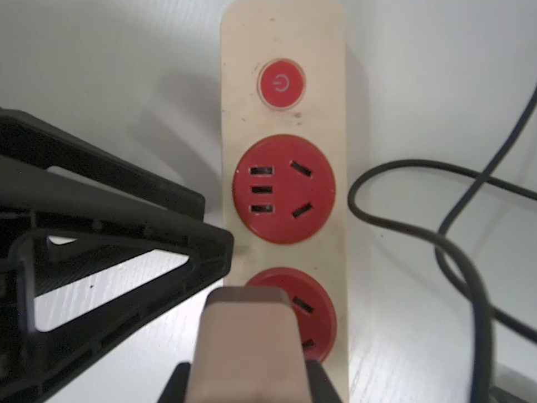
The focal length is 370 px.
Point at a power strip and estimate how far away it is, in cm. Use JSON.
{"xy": [280, 32], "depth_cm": 14.0}
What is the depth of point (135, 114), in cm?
18.1
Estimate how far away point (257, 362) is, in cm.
7.9
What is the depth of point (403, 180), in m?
0.161
